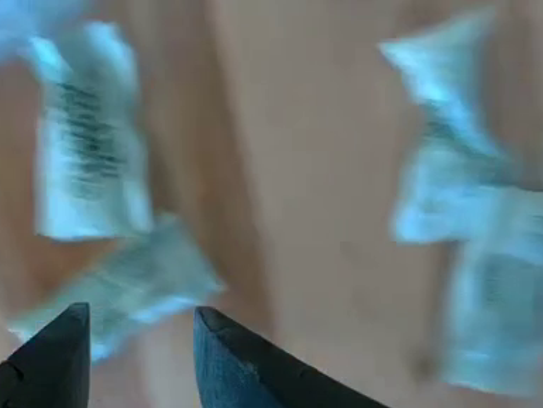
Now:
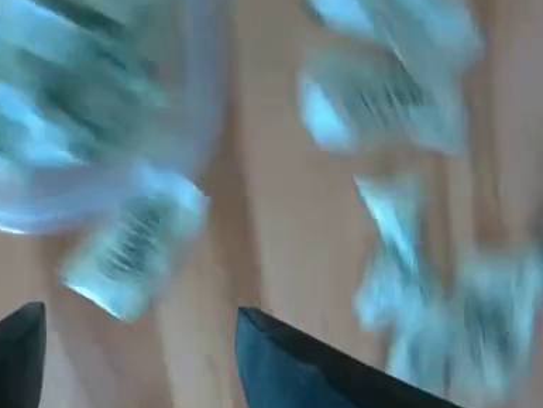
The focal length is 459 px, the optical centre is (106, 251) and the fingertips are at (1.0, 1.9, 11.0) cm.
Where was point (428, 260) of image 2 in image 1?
[499, 138]
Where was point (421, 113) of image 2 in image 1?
out of view
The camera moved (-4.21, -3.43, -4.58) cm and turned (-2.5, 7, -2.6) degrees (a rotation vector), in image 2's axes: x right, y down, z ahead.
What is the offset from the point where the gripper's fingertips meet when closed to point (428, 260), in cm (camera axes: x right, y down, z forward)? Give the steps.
Same point in image 1: (499, 138)
Lens distortion: small
With the camera's turn undone = (499, 138) rotated by (2.5, -7, 2.6) degrees = (419, 143)
Parallax in y = 143 − 260 = -117 px
Pixels from centre = 143 − 251 = -108 px
Depth = (focal length × move down − pixels from centre × move ahead) ÷ parallax = (459 × (-3.43) − (-108) × (-4.58)) ÷ (-117) = (-1574.37 − 494.64) ÷ (-117) = -2069.01 ÷ (-117) = 17.7 cm
Right of the camera ≈ 12.6 cm
Down from the camera ≈ 0.4 cm
Offset = (right, down, depth) − fingertips = (12.6, 0.4, 17.7) − (1.0, 1.9, 11.0) = (11.6, -1.5, 6.7) cm
Between the fingers? no
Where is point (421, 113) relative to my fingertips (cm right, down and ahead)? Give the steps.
Same point in image 1: out of view, so can't triangulate
Depth ≈ 17.3 cm
Right of the camera ≈ 12.0 cm
Down from the camera ≈ -5.3 cm
Offset = (right, down, depth) − fingertips = (12.0, -5.3, 17.3) − (1.0, 1.9, 11.0) = (11.0, -7.2, 6.3) cm
Between the fingers? no
